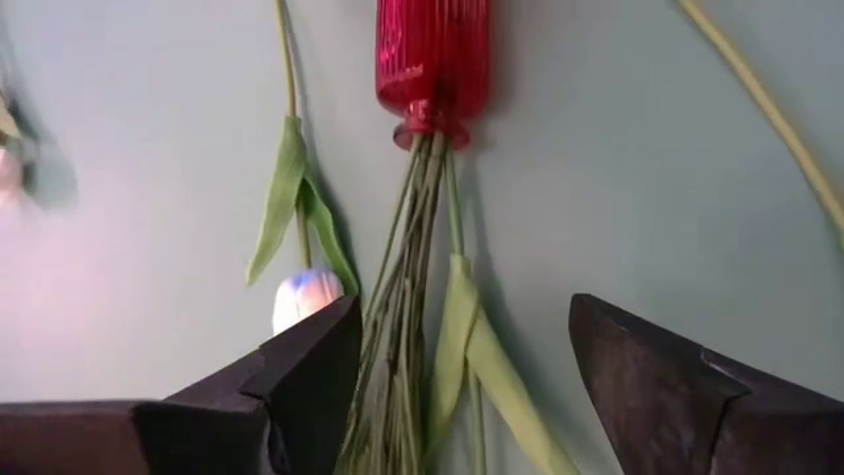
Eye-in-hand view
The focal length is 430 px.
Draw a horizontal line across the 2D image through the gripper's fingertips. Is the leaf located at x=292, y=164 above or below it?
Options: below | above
above
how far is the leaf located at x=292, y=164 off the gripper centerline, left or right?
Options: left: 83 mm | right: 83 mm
left: 83 mm
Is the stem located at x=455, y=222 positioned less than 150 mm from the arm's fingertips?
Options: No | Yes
Yes
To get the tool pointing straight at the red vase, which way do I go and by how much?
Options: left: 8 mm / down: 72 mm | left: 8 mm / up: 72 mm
left: 8 mm / up: 72 mm
